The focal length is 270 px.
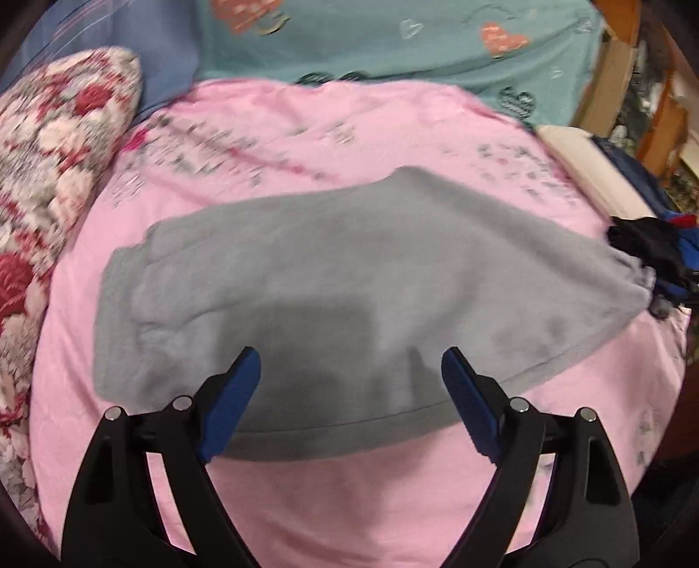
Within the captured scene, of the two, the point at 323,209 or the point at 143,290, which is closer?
the point at 143,290

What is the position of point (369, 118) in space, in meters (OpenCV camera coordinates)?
(0.032, -0.252, 0.371)

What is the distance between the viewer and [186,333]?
0.426ft

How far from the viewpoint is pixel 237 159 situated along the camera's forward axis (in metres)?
0.278

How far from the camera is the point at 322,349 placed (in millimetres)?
147

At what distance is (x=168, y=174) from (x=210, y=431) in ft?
0.990

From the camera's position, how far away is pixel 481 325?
170mm

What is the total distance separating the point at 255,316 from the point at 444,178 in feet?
0.771

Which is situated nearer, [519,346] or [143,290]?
[143,290]

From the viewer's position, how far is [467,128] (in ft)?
1.488

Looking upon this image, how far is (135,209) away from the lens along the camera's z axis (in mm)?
213

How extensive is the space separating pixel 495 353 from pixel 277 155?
0.300 metres

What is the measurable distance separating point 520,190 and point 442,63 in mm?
364

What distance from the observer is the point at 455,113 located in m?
0.478

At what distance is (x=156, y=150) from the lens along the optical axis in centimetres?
26.6

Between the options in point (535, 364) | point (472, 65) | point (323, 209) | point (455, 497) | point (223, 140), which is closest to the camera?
point (455, 497)

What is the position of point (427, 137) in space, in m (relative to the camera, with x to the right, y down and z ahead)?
(0.130, -0.233, 0.388)
